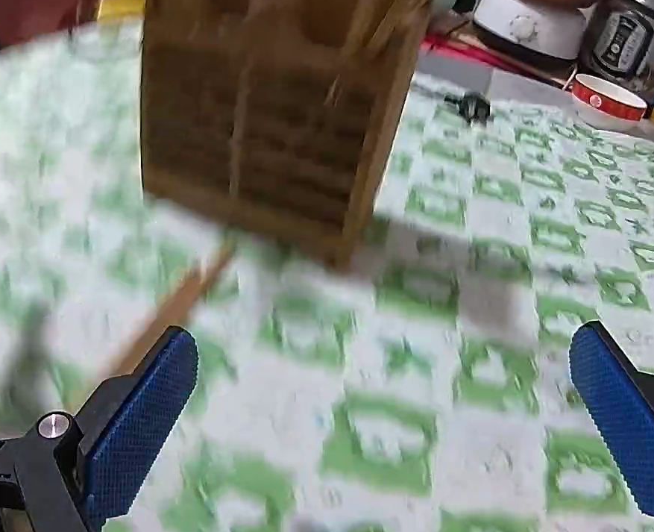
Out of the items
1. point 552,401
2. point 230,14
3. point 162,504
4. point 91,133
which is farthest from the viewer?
point 91,133

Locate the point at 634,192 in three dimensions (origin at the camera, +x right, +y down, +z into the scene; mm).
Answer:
(314, -67, 389)

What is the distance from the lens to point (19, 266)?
20.9cm

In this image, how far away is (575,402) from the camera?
19.5cm

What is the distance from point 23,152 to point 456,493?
1.146 feet

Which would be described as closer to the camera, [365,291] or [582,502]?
[582,502]

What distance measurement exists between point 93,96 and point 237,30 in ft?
0.839

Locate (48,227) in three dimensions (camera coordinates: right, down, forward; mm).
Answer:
(-166, -16, 236)

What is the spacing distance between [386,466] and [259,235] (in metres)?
0.150

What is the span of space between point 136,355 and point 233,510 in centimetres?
8.0

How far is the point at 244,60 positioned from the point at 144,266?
0.384 feet

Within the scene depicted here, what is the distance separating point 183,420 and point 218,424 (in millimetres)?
15

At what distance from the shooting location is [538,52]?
69.8cm

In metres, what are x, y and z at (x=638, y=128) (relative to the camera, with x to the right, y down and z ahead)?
(0.457, -0.191, 0.540)

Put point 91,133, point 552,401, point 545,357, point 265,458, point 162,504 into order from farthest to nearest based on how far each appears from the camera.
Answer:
point 91,133, point 545,357, point 552,401, point 265,458, point 162,504

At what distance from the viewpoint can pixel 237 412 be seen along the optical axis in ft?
0.587

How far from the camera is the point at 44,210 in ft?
0.806

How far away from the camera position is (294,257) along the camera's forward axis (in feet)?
0.841

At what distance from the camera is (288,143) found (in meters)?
0.222

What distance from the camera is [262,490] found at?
15.5cm

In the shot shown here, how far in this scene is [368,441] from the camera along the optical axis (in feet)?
0.578

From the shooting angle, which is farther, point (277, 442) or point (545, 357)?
point (545, 357)

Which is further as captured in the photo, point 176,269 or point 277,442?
point 176,269
